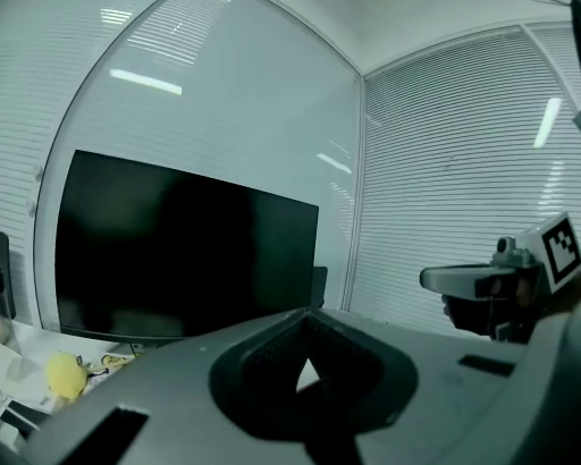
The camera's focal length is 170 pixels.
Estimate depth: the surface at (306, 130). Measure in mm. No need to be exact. 715 mm
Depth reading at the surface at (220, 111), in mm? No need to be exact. 494 mm
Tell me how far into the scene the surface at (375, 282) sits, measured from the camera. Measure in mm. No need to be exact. 806 mm
